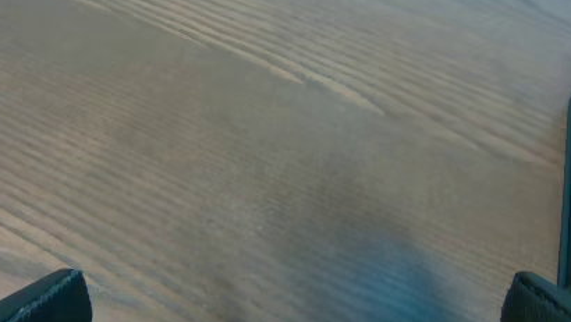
In terms of distance to the camera, which is greater: point (66, 282) or point (35, 262)? point (35, 262)
Which is farther out, point (412, 23) or point (176, 108)? point (412, 23)
Looking at this photo, what's the depth of point (308, 50)? 0.348 m
How far off is point (34, 236) from whoever took this picture? 0.229 m
